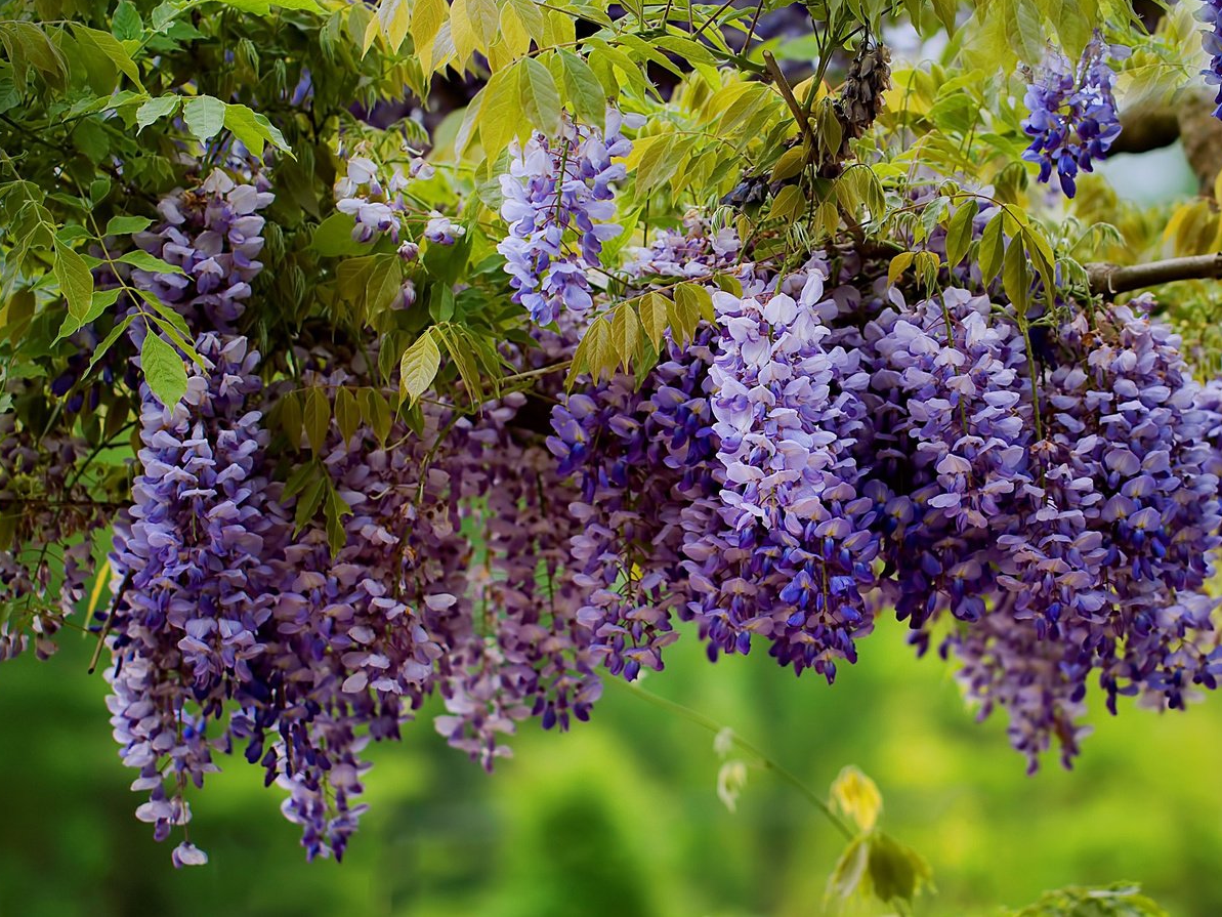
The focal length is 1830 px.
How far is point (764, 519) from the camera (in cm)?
79.8
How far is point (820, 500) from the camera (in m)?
0.817
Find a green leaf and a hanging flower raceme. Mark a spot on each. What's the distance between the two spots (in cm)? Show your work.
Green leaf: pixel (501, 111), depth ≈ 80.1 cm
Hanging flower raceme: pixel (191, 582), depth ≈ 86.8 cm
Difference across the image ≈ 26.1 cm
Depth difference = 86.8 − 80.1 = 6.7 cm
Straight-line distance = √(difference across the image² + depth difference²) = √(26.1² + 6.7²) = 26.9 cm
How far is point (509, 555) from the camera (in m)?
1.035
